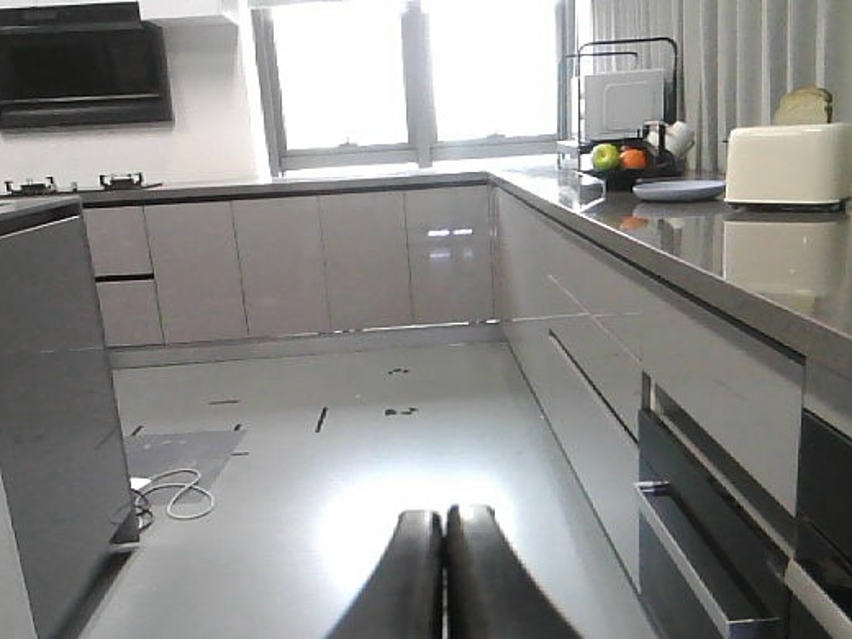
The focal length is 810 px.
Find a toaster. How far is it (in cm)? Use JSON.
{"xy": [787, 163], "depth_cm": 149.0}
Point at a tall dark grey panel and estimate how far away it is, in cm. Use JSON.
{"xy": [35, 425], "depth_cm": 164.5}
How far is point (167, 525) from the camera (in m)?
2.251
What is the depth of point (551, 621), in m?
0.085
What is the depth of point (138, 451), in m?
2.823
